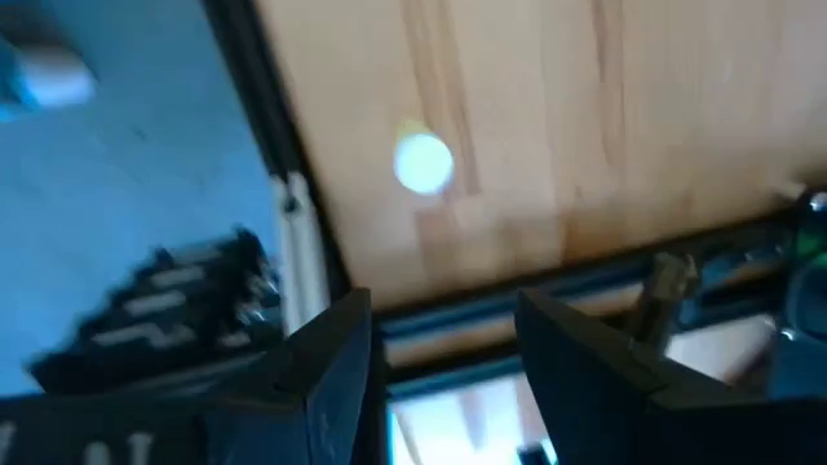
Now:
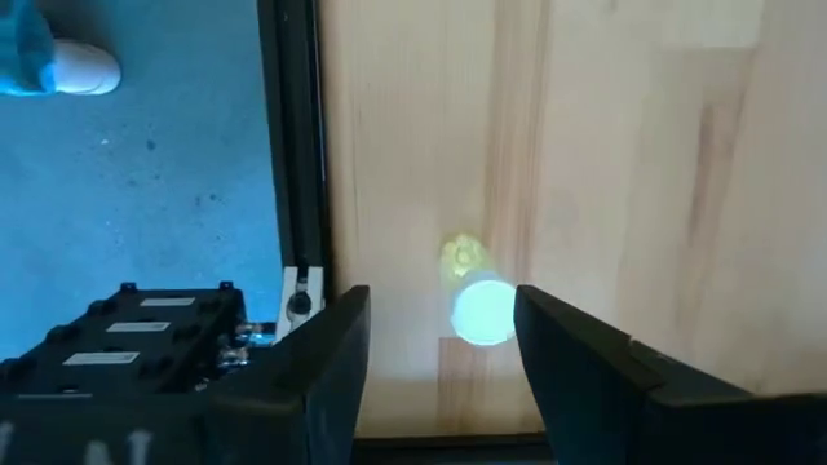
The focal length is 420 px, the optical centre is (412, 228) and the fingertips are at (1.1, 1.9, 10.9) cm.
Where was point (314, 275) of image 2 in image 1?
[296, 181]
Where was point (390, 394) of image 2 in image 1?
[384, 266]
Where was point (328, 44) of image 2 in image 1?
out of view
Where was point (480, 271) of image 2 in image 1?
[423, 136]
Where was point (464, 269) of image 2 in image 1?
[411, 137]
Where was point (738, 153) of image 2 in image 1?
[627, 13]
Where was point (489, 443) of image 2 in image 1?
[481, 291]
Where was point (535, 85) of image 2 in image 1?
out of view
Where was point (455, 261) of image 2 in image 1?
[404, 135]
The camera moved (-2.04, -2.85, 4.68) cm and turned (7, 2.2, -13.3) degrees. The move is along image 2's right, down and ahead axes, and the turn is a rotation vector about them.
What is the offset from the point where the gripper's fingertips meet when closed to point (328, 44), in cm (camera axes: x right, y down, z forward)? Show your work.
In image 1: out of view, so can't triangulate
Depth ≈ 18.9 cm
Right of the camera = (x − centre x) × depth ÷ focal length = (328 − 412) × 18.9 ÷ 420 = -3.8 cm
Down from the camera = (y − centre y) × depth ÷ focal length = (44 − 228) × 18.9 ÷ 420 = -8.3 cm
From the fingertips = (right, down, depth) − fingertips = (-3.8, -8.3, 18.9) − (1.1, 1.9, 10.9) = (-4.9, -10.2, 8.0) cm
Would closing now pinch that exact spot? no
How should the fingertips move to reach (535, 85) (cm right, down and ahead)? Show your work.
In image 1: out of view, so can't triangulate
Depth ≈ 19.3 cm
Right of the camera = (x − centre x) × depth ÷ focal length = (535 − 412) × 19.3 ÷ 420 = 5.7 cm
Down from the camera = (y − centre y) × depth ÷ focal length = (85 − 228) × 19.3 ÷ 420 = -6.6 cm
From the fingertips = (right, down, depth) − fingertips = (5.7, -6.6, 19.3) − (1.1, 1.9, 10.9) = (4.6, -8.5, 8.4) cm
Would closing now pinch that exact spot? no
